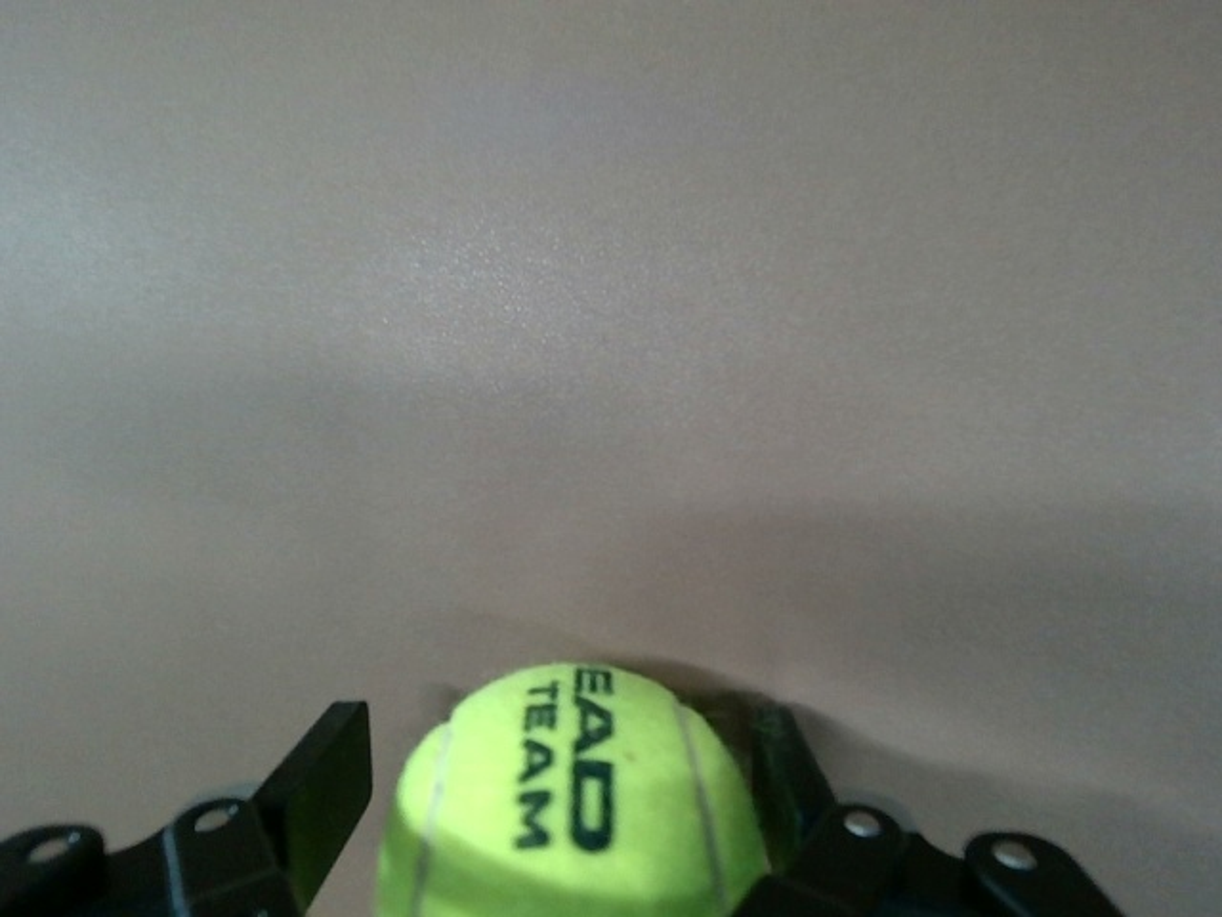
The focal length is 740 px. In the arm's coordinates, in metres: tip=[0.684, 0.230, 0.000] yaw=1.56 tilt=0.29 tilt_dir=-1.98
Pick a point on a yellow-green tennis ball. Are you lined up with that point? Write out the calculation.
Yellow-green tennis ball: at (569, 793)
Going straight down, the gripper lands at: (566, 730)
Error right in the picture ≈ 0.018 m
Error up in the picture ≈ 0.011 m (as if seen from straight overhead; perspective puts the point's pixel below the landing spot)
Picture right, in the arm's axes = (cos(yaw), sin(yaw)) = (cos(1.56), sin(1.56)) = (0.011, 1.000)
Picture up, in the arm's axes = (-sin(yaw), cos(yaw)) = (-1.000, 0.011)
Move = error right * picture right + error up * picture up = 0.018 * (0.011, 1.000) + 0.011 * (-1.000, 0.011) = (-0.011, 0.018) m
Target = tip + move = (0.684, 0.230) + (-0.011, 0.018) = (0.673, 0.248) m
Distance to move = sqrt((-0.011)^2 + 0.018^2) = 0.021 m
Lined up (within 0.02 m)? 0.021 >= 0.02, so no
